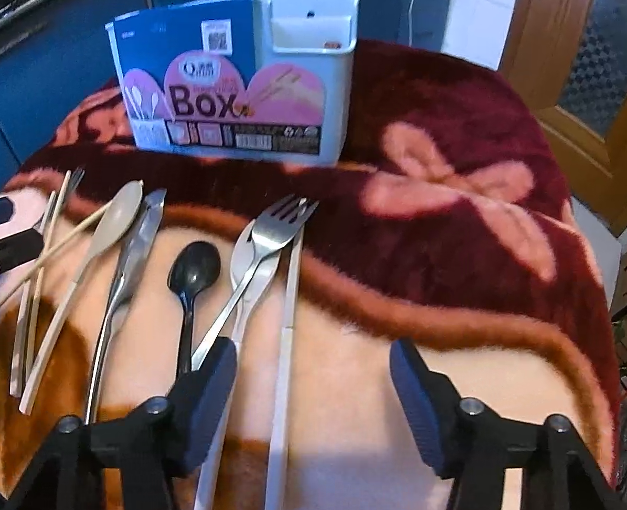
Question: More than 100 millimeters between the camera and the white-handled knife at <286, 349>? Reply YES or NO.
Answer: YES

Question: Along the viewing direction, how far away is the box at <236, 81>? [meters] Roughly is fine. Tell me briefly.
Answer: From where the picture was taken, the box at <236, 81> is about 0.18 meters away.

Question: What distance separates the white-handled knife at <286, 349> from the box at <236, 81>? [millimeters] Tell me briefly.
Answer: The distance separating the white-handled knife at <286, 349> and the box at <236, 81> is roughly 163 millimeters.

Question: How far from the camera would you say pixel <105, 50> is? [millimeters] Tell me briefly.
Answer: The distance from the camera to pixel <105, 50> is 439 millimeters.

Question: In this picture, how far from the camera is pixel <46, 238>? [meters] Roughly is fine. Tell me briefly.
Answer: In camera coordinates, pixel <46, 238> has a depth of 0.18 meters.

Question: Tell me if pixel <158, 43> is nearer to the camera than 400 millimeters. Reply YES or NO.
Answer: YES

